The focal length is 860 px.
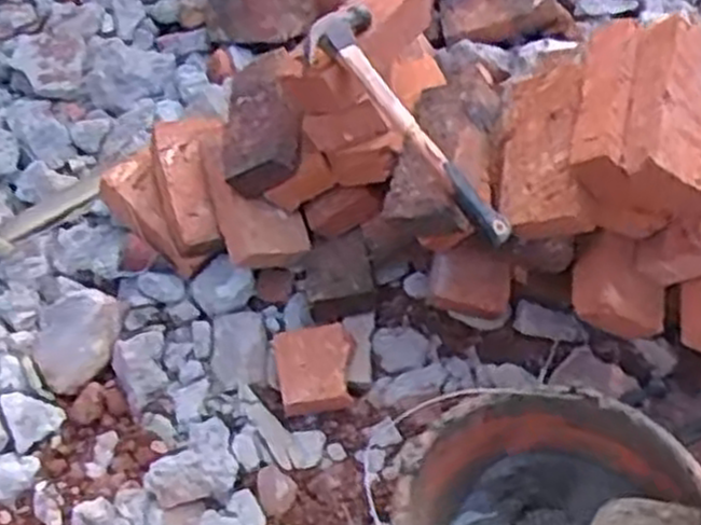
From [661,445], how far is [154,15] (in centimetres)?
89.7

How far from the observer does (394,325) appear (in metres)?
0.958

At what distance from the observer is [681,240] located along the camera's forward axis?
0.792m

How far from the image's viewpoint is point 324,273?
91.6cm

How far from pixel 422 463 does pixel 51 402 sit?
0.421 metres

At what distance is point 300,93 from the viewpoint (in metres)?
0.839

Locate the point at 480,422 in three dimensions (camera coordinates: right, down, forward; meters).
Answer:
(0.113, 0.139, 0.749)

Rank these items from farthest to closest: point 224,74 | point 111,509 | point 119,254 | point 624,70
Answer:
point 224,74
point 119,254
point 111,509
point 624,70

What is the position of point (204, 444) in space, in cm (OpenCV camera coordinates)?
(-15.0, 18.8, 87.6)

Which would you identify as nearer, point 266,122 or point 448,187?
point 448,187

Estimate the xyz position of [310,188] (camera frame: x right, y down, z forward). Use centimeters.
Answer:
(-4.3, -7.8, 90.3)

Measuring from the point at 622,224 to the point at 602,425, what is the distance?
0.195 metres

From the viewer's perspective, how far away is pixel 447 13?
1187 millimetres

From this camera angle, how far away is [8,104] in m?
1.130

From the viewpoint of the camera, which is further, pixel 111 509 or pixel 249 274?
pixel 249 274

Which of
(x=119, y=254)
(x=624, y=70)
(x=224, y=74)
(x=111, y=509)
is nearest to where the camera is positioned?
(x=624, y=70)

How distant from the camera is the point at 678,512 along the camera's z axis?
0.386 metres

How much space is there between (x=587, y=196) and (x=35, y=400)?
594 mm

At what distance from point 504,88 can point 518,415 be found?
0.532 m

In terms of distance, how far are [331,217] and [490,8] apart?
43.3 cm

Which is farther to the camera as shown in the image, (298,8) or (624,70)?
(298,8)

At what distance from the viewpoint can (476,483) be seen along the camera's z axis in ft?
2.556

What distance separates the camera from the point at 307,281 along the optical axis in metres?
0.963
